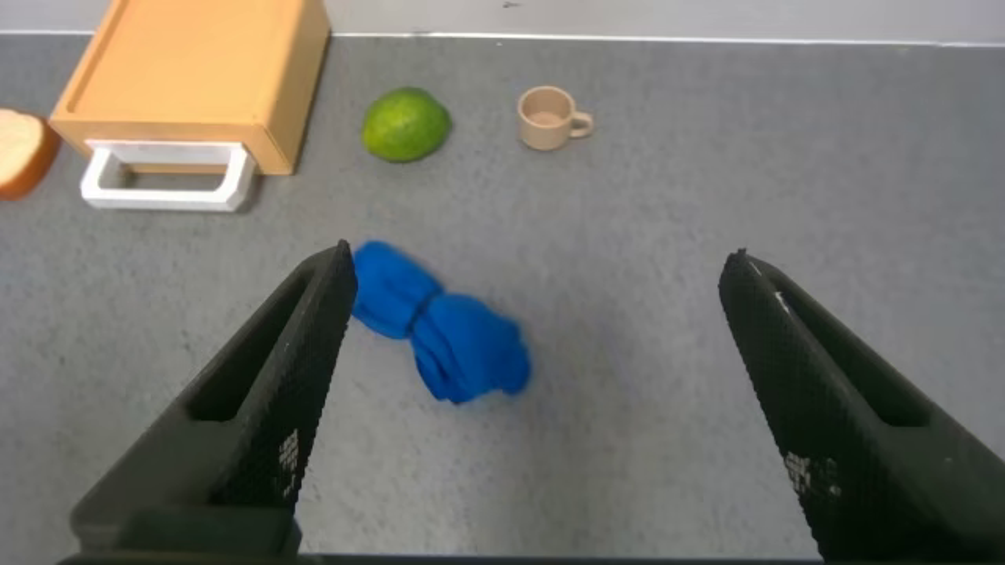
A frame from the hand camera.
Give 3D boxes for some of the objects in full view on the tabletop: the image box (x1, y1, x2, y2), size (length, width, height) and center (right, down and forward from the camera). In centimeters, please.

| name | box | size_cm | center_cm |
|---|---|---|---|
| blue cloth | [353, 242, 531, 403] | [16.6, 7.2, 5.1] | [-5.5, 3.8, 41.0] |
| green lime | [363, 88, 452, 162] | [8.2, 5.3, 5.6] | [-9.2, -14.3, 49.3] |
| small beige cup | [518, 86, 594, 151] | [7.1, 4.8, 4.0] | [5.3, -15.9, 50.6] |

